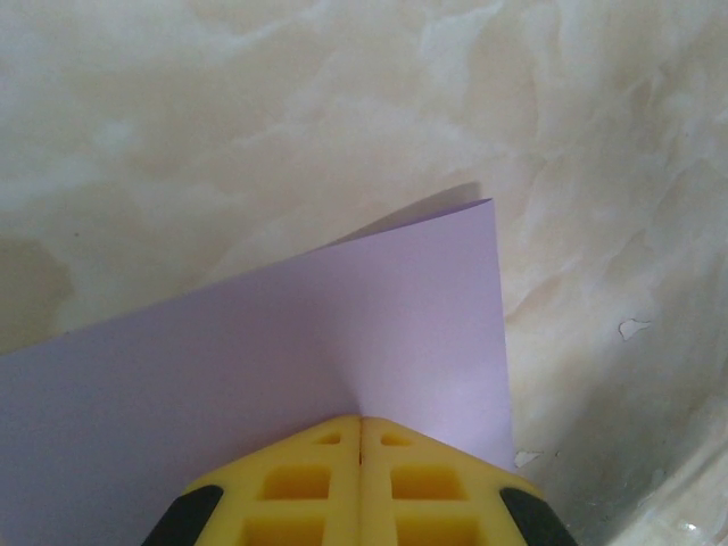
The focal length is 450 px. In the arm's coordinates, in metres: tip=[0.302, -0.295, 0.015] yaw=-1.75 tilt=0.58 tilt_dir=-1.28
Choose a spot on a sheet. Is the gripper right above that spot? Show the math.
Sheet: pixel (284, 341)
Going straight down, the gripper lands at: (357, 437)
Error right in the image ≈ -0.016 m
Error up in the image ≈ 0.025 m
Image right, in the arm's axes = (cos(yaw), sin(yaw)) = (cos(-1.75), sin(-1.75)) = (-0.178, -0.984)
Image up, in the arm's axes = (-sin(yaw), cos(yaw)) = (0.984, -0.178)
Move = error right × image right + error up × image up = -0.016 × (-0.178, -0.984) + 0.025 × (0.984, -0.178) = (0.027, 0.011) m
New position = tip + move = (0.302, -0.295) + (0.027, 0.011) = (0.329, -0.284) m
Distance to move = √(0.027² + 0.011²) = 0.029 m
Lined up (within 0.02 m)? 0.029 ≥ 0.02, so no
